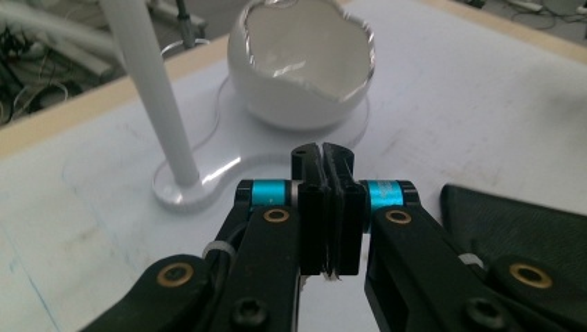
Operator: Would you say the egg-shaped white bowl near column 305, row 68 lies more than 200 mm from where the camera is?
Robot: yes
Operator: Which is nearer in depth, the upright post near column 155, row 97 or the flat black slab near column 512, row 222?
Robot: the upright post
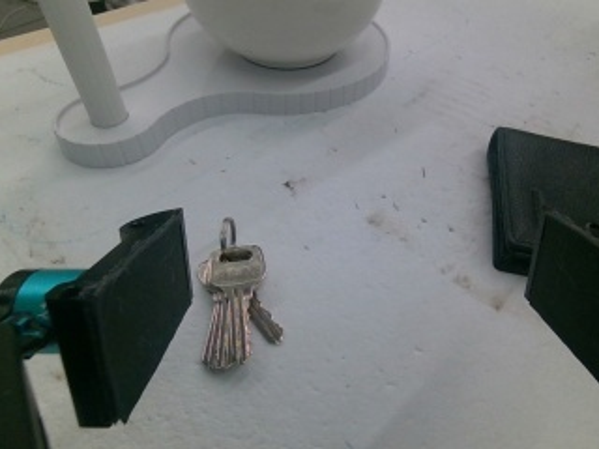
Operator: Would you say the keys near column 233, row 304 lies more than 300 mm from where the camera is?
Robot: no
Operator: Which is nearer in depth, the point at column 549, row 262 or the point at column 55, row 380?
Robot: the point at column 549, row 262
